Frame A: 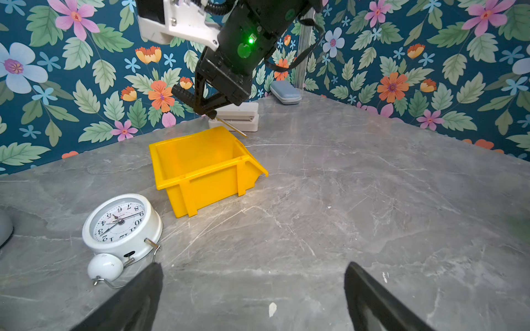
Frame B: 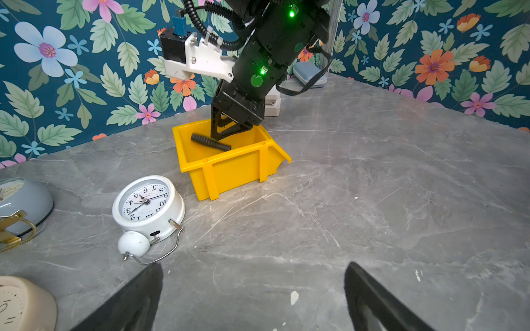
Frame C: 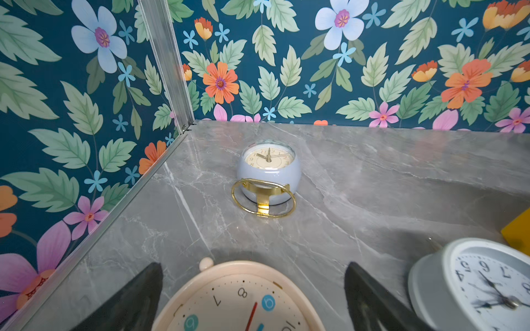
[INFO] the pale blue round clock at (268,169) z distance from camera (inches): 9
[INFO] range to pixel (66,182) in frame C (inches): 10
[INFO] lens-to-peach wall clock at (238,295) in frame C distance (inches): 6
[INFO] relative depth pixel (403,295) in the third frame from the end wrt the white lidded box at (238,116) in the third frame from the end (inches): -12
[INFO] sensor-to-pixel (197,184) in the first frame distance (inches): 11
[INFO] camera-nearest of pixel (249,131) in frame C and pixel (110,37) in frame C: pixel (110,37) in frame C
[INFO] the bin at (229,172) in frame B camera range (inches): 12
